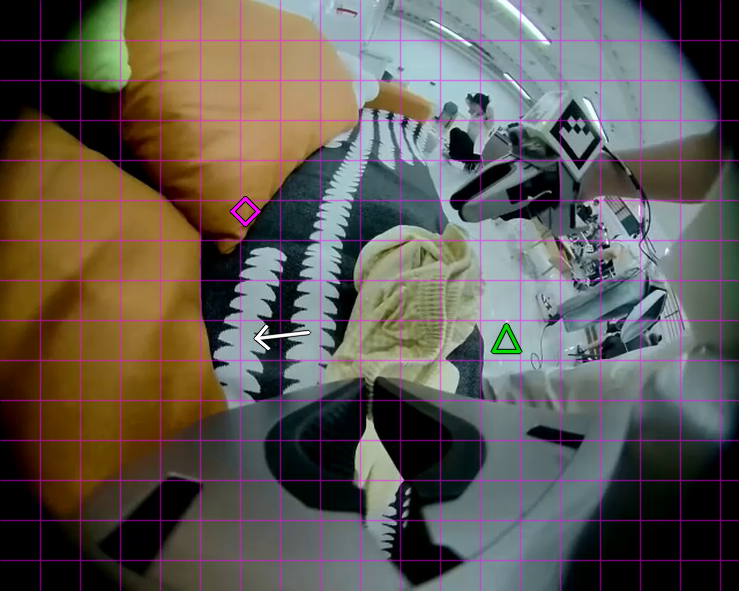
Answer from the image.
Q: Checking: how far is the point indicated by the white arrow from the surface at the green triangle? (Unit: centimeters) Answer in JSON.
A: {"value_cm": 137.2}
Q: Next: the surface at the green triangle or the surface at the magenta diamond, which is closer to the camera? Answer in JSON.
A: {"value": "surface at the magenta diamond"}
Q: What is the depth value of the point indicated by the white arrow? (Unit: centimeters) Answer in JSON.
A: {"value_cm": 15.5}
